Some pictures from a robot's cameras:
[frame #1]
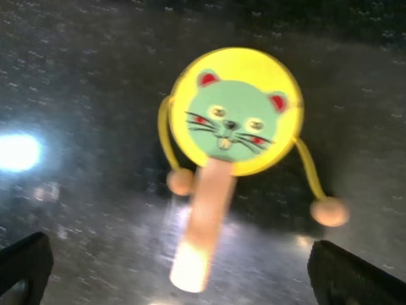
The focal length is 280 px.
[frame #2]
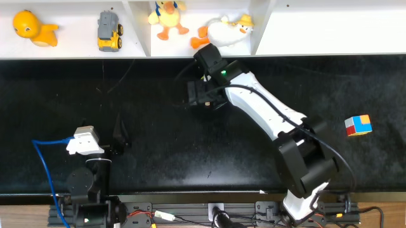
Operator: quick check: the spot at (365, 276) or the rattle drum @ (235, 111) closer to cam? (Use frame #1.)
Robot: the spot at (365, 276)
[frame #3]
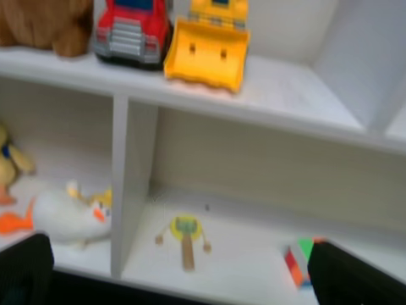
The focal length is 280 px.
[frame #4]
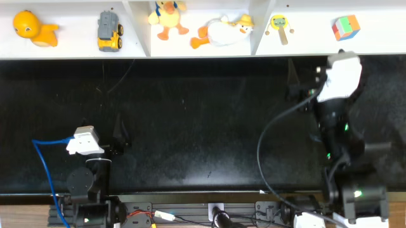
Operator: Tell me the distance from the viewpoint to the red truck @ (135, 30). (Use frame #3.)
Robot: 26.4 cm
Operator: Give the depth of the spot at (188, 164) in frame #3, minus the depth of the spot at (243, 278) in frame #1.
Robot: 37.3 cm
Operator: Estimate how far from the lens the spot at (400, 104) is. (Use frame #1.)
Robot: 11.0 cm
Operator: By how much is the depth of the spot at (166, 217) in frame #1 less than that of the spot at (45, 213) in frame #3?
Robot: 22.2 cm
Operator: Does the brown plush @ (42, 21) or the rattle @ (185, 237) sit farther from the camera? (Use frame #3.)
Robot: the rattle
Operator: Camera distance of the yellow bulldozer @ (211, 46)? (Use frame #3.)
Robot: 28.0 cm
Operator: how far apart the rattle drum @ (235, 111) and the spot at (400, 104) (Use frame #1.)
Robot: 6.3 cm
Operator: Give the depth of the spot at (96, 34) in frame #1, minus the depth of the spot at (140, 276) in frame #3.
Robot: -25.5 cm
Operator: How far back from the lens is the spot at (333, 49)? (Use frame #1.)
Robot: 10.8 cm
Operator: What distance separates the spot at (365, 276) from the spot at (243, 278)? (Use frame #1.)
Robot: 6.8 cm
